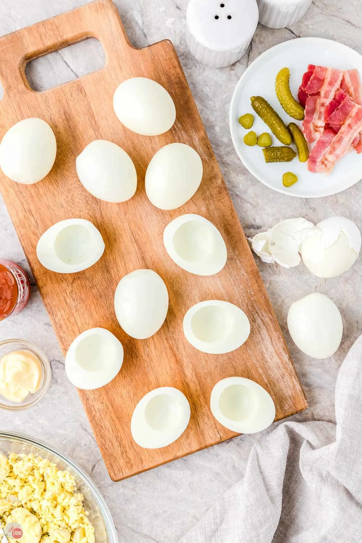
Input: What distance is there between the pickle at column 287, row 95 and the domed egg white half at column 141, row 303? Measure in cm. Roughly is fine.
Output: ~20 cm
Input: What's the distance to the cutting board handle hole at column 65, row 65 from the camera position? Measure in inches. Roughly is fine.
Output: ~20 in
